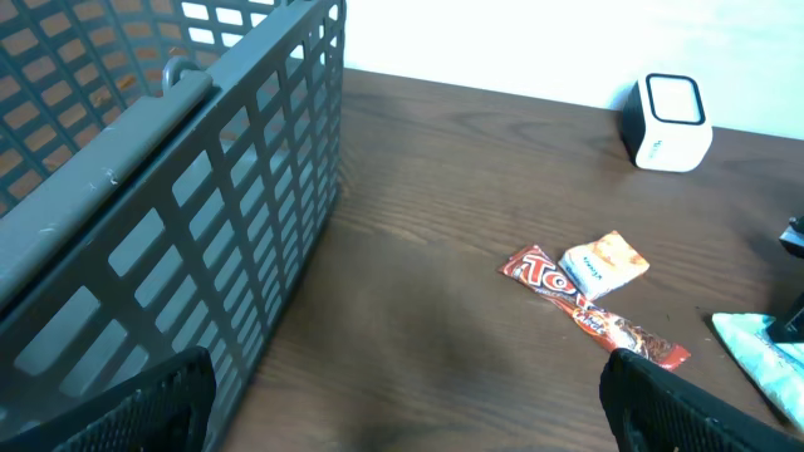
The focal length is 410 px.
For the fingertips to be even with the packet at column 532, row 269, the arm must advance 27.9 cm.
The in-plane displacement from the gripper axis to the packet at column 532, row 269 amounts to 12.8 cm to the right and 14.7 cm down.
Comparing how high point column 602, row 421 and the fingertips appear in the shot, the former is lower.
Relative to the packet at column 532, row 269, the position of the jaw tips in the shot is lower.
